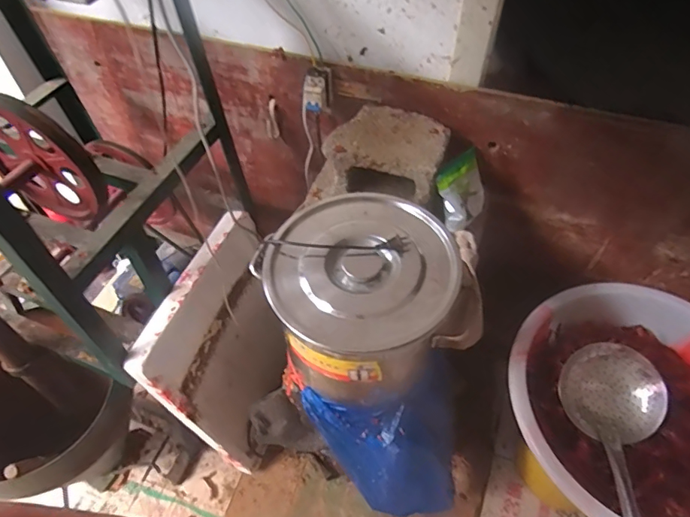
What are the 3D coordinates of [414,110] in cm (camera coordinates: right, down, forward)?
(14.6, -31.1, 99.1)

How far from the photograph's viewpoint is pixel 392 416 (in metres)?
0.88

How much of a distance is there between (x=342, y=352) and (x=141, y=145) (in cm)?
104.6

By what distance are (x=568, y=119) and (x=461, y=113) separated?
20.5 cm

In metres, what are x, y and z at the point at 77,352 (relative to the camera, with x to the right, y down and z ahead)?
(-0.563, 0.198, 0.993)

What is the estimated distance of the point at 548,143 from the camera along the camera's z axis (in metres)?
0.97

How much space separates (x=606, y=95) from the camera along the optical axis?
1.29 metres

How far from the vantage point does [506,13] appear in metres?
1.20

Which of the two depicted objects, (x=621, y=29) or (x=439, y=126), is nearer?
(x=439, y=126)

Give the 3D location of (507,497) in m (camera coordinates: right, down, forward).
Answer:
(0.440, 0.645, 1.277)

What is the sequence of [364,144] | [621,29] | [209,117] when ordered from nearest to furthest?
1. [364,144]
2. [209,117]
3. [621,29]

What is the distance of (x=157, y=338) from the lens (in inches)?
37.13

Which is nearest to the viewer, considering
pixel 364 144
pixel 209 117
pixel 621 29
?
pixel 364 144

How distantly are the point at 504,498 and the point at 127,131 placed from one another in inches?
58.28

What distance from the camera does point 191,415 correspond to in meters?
1.06

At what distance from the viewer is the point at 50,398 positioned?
1143 millimetres

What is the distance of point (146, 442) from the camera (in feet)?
4.55

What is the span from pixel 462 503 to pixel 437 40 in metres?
1.13

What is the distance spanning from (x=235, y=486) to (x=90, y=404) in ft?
1.46

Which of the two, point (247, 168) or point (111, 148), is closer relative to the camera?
point (111, 148)

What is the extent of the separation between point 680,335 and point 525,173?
0.50 m

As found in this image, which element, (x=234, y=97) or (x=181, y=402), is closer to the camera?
(x=181, y=402)

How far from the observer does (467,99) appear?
0.95 m
